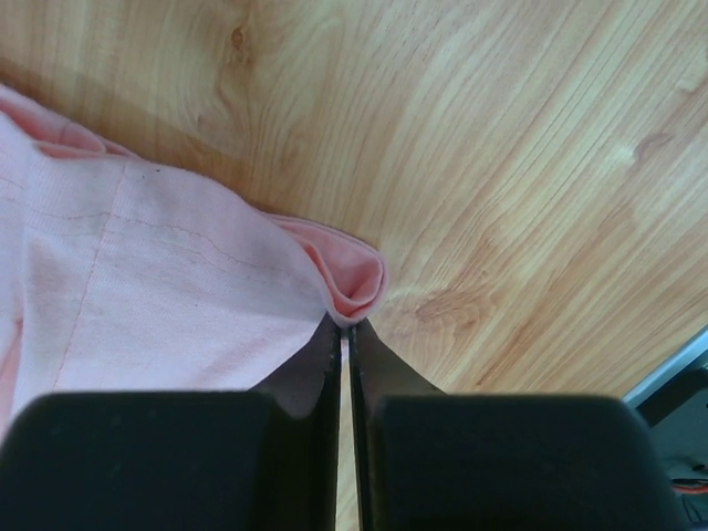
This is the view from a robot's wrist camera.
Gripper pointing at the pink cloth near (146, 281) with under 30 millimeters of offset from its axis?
No.
